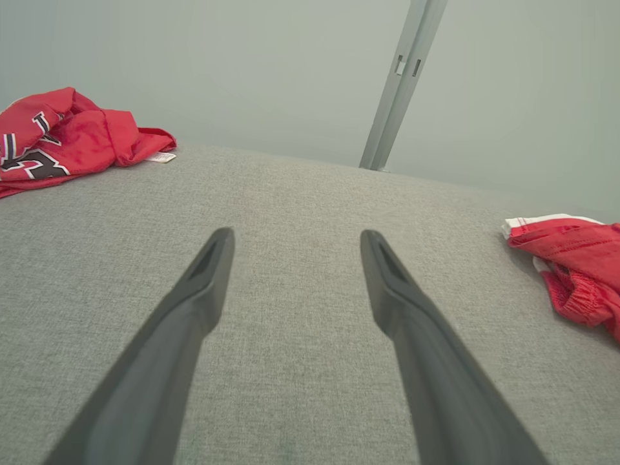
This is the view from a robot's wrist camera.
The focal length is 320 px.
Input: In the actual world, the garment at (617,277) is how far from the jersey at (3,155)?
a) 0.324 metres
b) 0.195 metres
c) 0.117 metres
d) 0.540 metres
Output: d
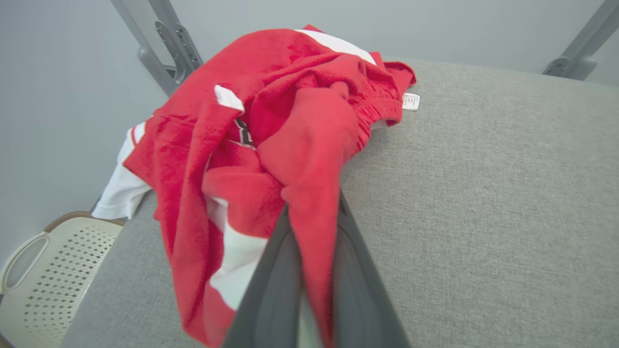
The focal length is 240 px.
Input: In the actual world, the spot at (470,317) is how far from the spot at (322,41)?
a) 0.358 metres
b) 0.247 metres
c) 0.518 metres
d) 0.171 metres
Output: b
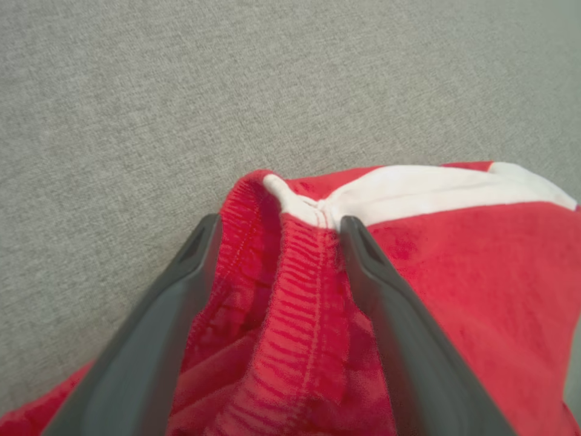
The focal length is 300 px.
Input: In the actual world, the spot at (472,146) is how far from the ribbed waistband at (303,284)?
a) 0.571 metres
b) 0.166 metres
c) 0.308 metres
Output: b
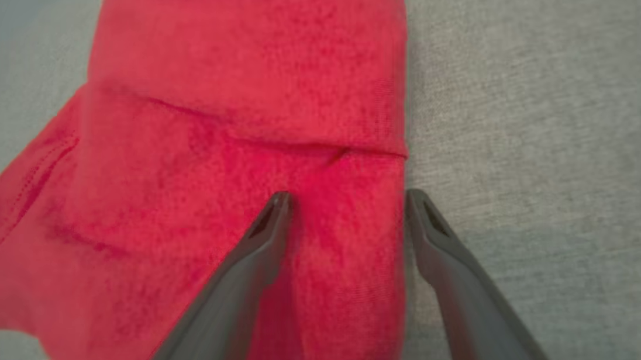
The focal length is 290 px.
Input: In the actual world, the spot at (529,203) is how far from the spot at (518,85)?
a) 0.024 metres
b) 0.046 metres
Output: b
